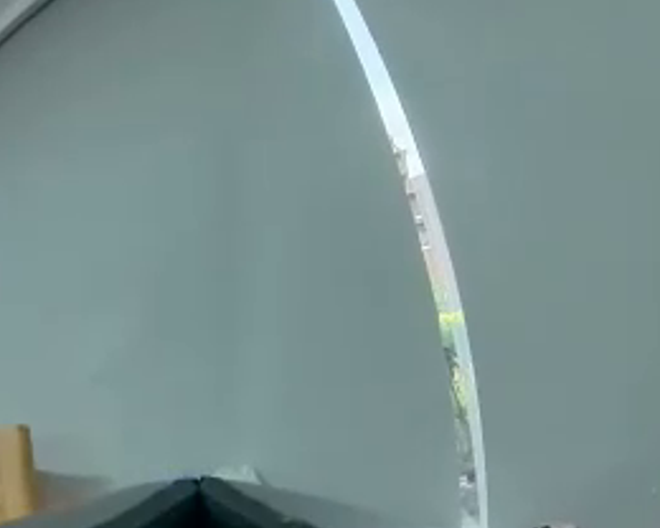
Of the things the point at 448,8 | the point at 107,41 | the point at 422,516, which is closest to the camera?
the point at 422,516

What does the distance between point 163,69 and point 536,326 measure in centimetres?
107.8

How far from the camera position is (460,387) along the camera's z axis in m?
0.764

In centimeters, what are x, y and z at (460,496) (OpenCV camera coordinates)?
(29.4, 46.1, 73.9)

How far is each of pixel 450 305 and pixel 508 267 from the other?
0.134 m

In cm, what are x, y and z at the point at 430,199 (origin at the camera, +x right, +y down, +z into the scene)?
(20.4, -13.0, 80.9)

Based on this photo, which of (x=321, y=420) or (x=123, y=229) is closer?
(x=321, y=420)

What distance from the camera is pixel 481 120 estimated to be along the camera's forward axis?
80.3cm

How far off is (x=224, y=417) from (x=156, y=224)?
50.0 centimetres

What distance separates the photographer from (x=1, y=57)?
1.113m

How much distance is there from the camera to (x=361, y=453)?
0.768m

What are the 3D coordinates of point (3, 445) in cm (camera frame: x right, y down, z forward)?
(-70.1, 41.2, 58.9)

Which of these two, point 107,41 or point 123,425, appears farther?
point 107,41

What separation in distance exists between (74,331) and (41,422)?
0.314 meters

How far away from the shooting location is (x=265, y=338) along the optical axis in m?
0.817

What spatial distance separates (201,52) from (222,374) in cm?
83.7

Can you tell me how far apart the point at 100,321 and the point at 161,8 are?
37.41 inches

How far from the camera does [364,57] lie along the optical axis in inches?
33.93

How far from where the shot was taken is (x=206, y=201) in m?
0.871

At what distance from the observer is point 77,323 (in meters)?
0.868

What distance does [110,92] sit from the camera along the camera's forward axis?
962 mm

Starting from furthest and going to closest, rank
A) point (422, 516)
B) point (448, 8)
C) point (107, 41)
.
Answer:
point (107, 41)
point (448, 8)
point (422, 516)

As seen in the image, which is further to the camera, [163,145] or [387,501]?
[163,145]
